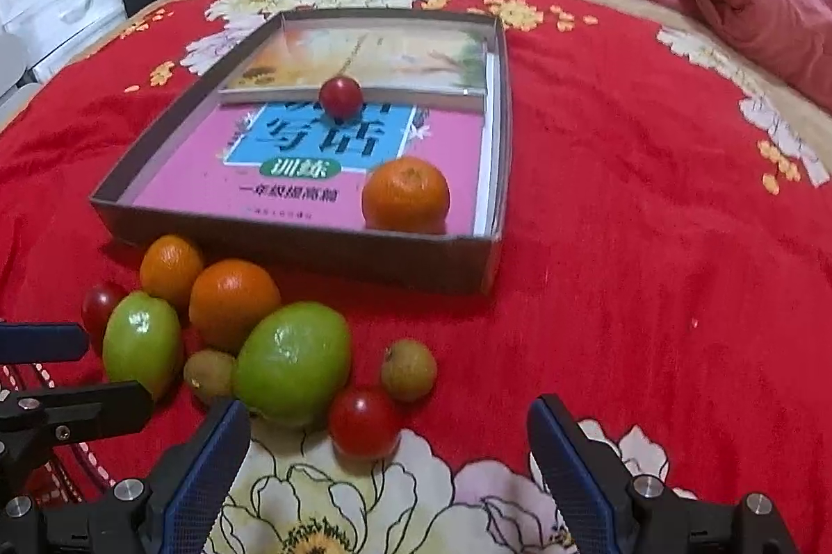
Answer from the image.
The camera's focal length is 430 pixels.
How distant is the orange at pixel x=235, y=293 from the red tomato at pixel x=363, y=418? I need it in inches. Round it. 3 in
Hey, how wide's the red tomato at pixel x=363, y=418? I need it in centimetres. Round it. 3 cm
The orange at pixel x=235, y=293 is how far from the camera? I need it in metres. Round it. 0.17 m
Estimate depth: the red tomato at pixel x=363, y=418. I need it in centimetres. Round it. 15 cm
